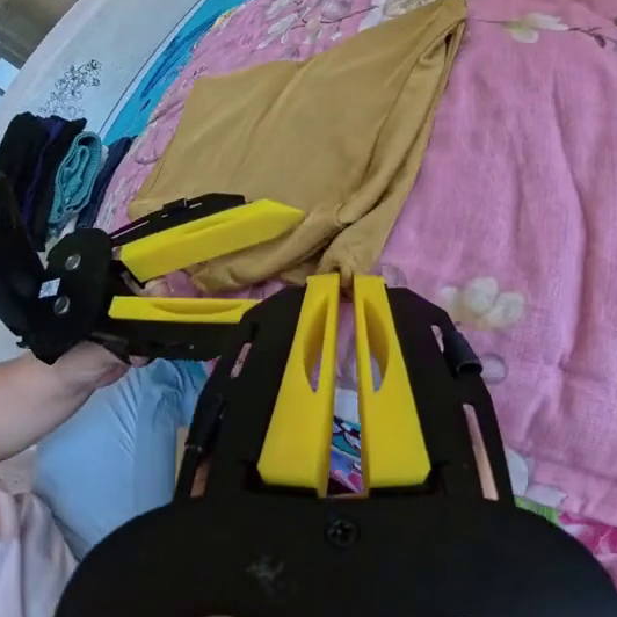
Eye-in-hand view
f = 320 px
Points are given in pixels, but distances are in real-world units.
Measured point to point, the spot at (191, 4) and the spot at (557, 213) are 169.3 centimetres apart.
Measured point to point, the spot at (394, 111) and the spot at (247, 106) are 23.6 centimetres apart.
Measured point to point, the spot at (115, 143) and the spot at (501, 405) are 96.0 centimetres apart.
